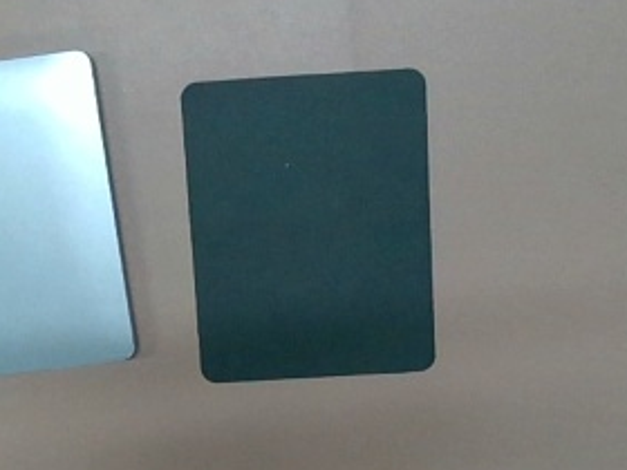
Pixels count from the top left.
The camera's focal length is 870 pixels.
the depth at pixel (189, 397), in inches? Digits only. 23.9
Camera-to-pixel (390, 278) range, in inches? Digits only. 23.7
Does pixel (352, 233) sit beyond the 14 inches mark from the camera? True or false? true
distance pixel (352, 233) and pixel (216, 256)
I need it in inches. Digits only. 3.7
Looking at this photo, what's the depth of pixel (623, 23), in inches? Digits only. 23.2
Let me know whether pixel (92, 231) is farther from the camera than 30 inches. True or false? false
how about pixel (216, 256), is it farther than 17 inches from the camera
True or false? true
